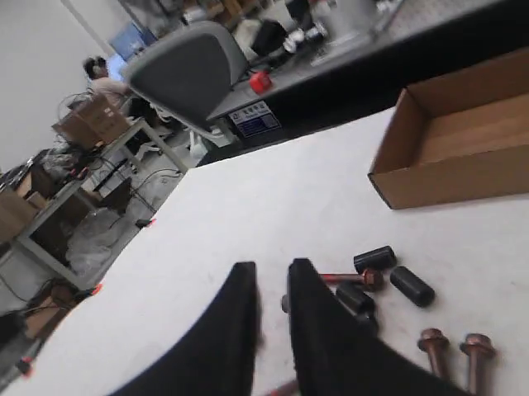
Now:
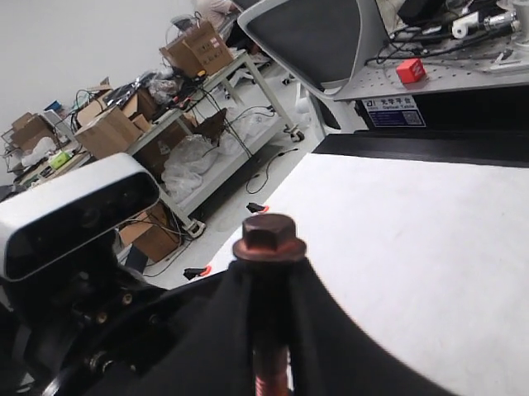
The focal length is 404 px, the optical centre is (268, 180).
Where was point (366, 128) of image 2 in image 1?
[238, 140]
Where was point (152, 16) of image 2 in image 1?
[44, 100]
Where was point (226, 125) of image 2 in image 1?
[132, 193]
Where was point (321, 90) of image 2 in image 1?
[209, 130]
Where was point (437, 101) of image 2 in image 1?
[282, 100]
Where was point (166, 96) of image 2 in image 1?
[63, 170]
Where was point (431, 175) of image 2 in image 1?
[281, 151]
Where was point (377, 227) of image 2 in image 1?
[241, 197]
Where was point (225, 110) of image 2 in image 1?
[130, 178]
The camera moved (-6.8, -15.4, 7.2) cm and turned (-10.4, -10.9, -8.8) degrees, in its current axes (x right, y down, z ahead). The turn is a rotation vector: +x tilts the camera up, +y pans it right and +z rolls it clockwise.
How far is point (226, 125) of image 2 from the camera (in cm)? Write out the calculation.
Match in image 1: (132, 193)
Lens distortion: small
Corrected for the turn = (132, 193) rotated by (10.4, 10.9, 8.8) degrees = (217, 106)
Shift in y = 106 - 125 = -19 px
Pixels from centre = 106 - 180 = -74 px
Depth = (focal length × move down - pixels from centre × move ahead) / shift = (404 × (-15.4) - (-74) × 7.2) / (-19) = (-6221.6 - (-532.8)) / (-19) = -5688.8 / (-19) = 299.4 cm
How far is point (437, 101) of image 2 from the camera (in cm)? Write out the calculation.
Match in image 1: (282, 100)
Lens distortion: small
Corrected for the turn = (282, 100) rotated by (10.4, 10.9, 8.8) degrees = (383, 26)
Shift in y = 26 - 101 = -75 px
Pixels from centre = 26 - 180 = -154 px
Depth = (focal length × move down - pixels from centre × move ahead) / shift = (404 × (-15.4) - (-154) × 7.2) / (-75) = (-6221.6 - (-1108.8)) / (-75) = -5112.8 / (-75) = 68.2 cm
